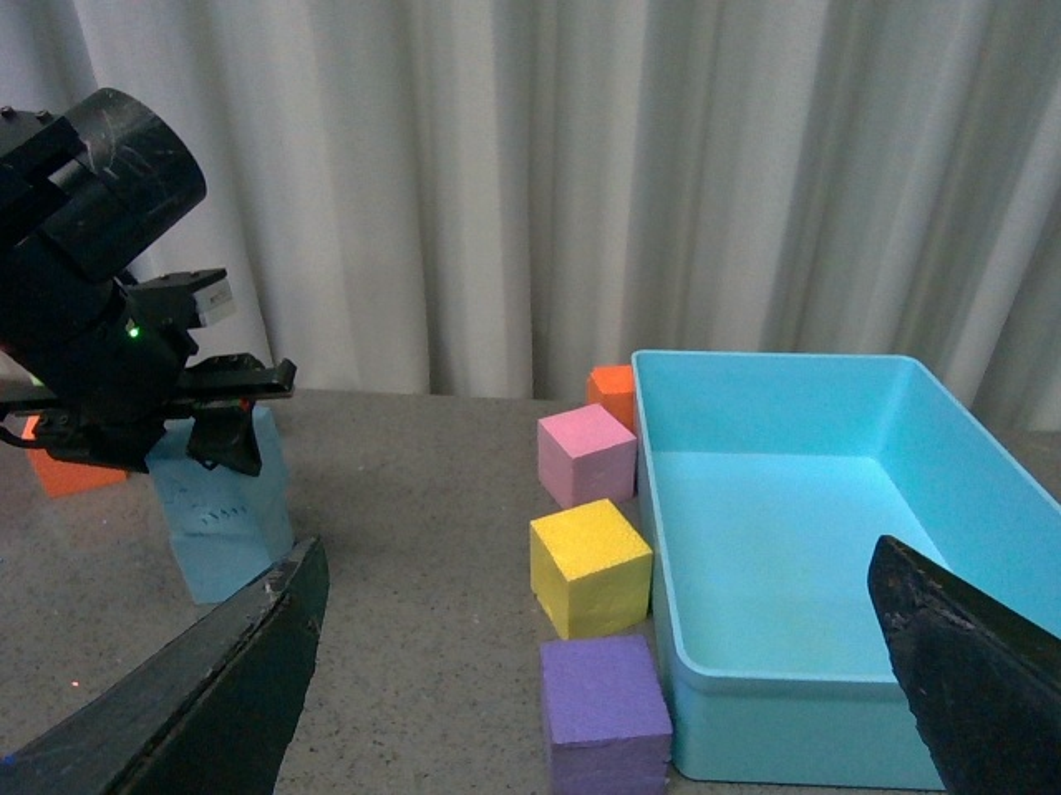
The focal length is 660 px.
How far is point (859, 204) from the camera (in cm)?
62.5
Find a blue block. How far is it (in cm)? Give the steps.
Pixel: (226, 517)
Edges: (167, 520), (285, 486)
Span in the image = √((285 - 167)² + (520 - 486)²) = 123 px
Physical span ≈ 7.9 cm
Depth = focal length · physical span / span in the image = 660 · 7.9 / 123 = 42.4 cm
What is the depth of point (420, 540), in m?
0.51
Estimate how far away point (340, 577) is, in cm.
47.9
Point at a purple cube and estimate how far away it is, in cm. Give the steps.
Pixel: (605, 719)
Edges: (542, 717), (667, 714)
Span in the image = √((667 - 542)² + (717 - 714)²) = 125 px
Physical span ≈ 6.0 cm
Depth = focal length · physical span / span in the image = 660 · 6.0 / 125 = 31.7 cm
